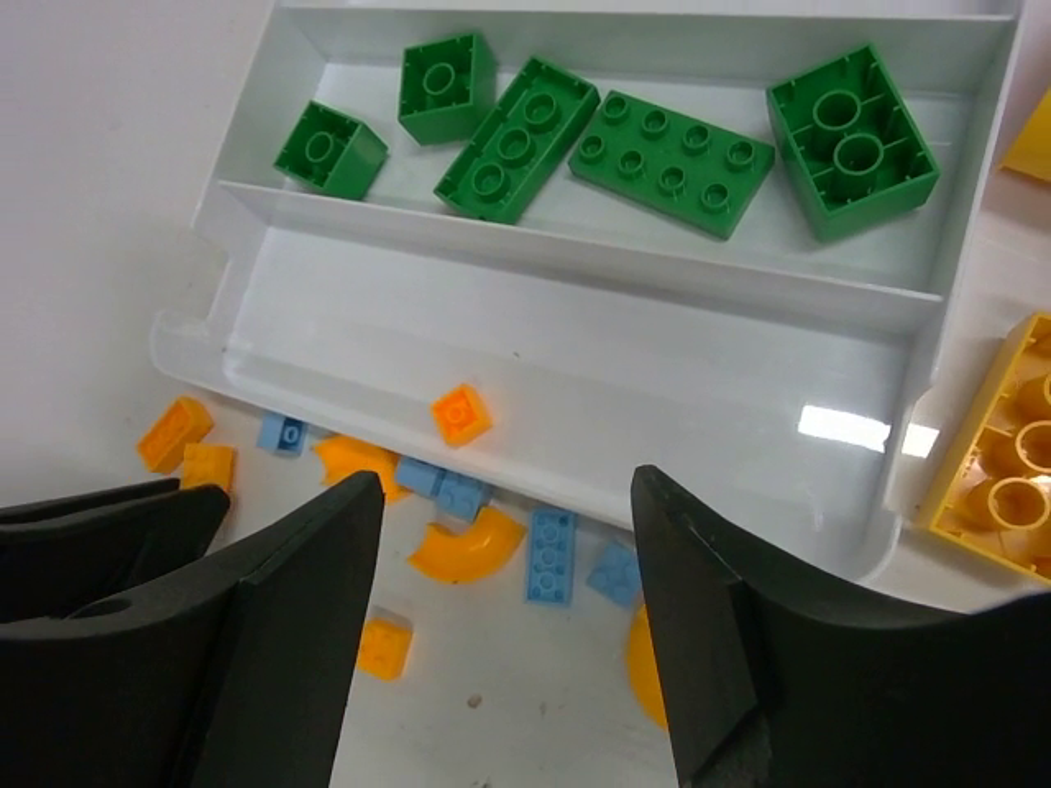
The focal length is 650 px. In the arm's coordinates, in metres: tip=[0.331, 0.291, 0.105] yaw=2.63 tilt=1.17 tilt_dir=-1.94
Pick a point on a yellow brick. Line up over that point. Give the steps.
Yellow brick: pixel (1010, 445)
Where the gripper would land: (586, 510)
Offset right in the picture ≈ 0.117 m
Offset up in the picture ≈ 0.010 m
Picture right, in the arm's axes = (cos(yaw), sin(yaw)) = (cos(2.63), sin(2.63)) = (-0.872, 0.490)
Picture up, in the arm's axes = (-sin(yaw), cos(yaw)) = (-0.490, -0.872)
Move = offset right · picture right + offset up · picture up = 0.117 · (-0.872, 0.490) + 0.010 · (-0.490, -0.872) = (-0.107, 0.049) m
Target = tip + move = (0.331, 0.291) + (-0.107, 0.049) = (0.224, 0.340) m
Distance to move = √((-0.107)² + 0.049²) = 0.118 m
Lined up before the move (within 0.02 m)? 0.118 ≥ 0.02, so no
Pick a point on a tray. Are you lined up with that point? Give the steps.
Tray: pixel (657, 378)
Where the gripper would land: (586, 510)
Offset right in the picture ≈ 0.027 m
Offset up in the picture ≈ 0.042 m
Picture right, in the arm's axes = (cos(yaw), sin(yaw)) = (cos(2.63), sin(2.63)) = (-0.872, 0.490)
Picture up, in the arm's axes = (-sin(yaw), cos(yaw)) = (-0.490, -0.872)
Move = offset right · picture right + offset up · picture up = 0.027 · (-0.872, 0.490) + 0.042 · (-0.490, -0.872) = (-0.044, -0.023) m
Target = tip + move = (0.331, 0.291) + (-0.044, -0.023) = (0.287, 0.268) m
Distance to move = √((-0.044)² + (-0.023)²) = 0.050 m
Lined up (within 0.02 m)? 0.050 ≥ 0.02, so no
